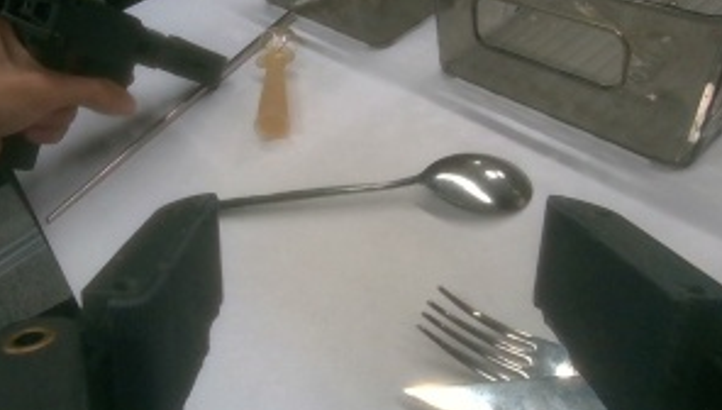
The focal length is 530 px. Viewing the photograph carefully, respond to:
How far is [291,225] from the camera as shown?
26.6cm

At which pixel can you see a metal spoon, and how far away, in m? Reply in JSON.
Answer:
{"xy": [479, 184], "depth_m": 0.256}

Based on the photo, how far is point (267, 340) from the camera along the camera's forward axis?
22.3 cm

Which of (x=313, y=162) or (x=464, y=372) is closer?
(x=464, y=372)

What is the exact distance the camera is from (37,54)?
27.7cm

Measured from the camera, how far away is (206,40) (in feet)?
1.38

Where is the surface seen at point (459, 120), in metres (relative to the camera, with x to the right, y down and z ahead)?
(0.055, -0.047, 0.299)

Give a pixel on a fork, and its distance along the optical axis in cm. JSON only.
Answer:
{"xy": [491, 345], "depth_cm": 20.6}

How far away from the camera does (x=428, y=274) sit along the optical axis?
23.3cm

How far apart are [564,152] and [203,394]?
7.93 inches

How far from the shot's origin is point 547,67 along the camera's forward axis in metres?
0.27

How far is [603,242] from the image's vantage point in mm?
81

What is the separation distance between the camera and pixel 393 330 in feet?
0.71

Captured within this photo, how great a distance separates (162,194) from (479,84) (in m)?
0.20

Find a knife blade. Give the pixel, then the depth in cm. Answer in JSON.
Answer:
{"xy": [503, 401], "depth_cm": 18.7}

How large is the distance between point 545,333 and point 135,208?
22.2cm

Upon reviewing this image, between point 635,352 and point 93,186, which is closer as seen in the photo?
point 635,352

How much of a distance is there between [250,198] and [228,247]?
0.03 metres

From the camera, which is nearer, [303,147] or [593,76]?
[593,76]

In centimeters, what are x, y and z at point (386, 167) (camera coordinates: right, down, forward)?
(1.3, -2.0, 28.3)
